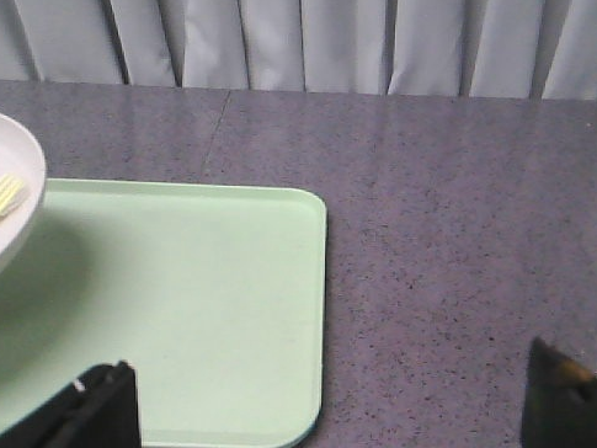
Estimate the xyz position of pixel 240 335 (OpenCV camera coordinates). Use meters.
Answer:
(-0.038, 0.074, 0.402)

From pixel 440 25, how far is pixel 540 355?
0.625 metres

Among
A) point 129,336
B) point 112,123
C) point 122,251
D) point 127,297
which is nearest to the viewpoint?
point 129,336

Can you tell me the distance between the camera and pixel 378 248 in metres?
0.483

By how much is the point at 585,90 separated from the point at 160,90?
0.503 meters

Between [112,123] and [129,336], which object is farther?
[112,123]

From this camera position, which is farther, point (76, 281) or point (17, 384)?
point (76, 281)

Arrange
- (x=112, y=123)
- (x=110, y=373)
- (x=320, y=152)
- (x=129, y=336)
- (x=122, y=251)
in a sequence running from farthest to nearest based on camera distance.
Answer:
1. (x=112, y=123)
2. (x=320, y=152)
3. (x=122, y=251)
4. (x=129, y=336)
5. (x=110, y=373)

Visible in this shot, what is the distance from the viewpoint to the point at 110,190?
0.539 meters

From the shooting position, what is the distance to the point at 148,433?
33.8 centimetres

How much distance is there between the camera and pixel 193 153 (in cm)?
60.9

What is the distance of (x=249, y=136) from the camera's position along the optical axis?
0.639m

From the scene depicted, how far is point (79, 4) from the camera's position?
699 millimetres

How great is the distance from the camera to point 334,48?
702 mm

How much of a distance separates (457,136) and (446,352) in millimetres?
318

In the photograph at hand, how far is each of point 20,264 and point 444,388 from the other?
31.9 cm

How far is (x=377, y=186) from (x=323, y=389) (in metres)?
0.243

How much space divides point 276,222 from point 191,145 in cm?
16.4

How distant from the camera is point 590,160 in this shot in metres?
0.603

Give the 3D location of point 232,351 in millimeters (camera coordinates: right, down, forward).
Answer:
(-43, 82, 390)

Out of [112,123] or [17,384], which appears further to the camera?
[112,123]

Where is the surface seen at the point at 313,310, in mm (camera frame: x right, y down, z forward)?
(10, 61, 421)

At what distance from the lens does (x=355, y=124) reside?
2.178 ft
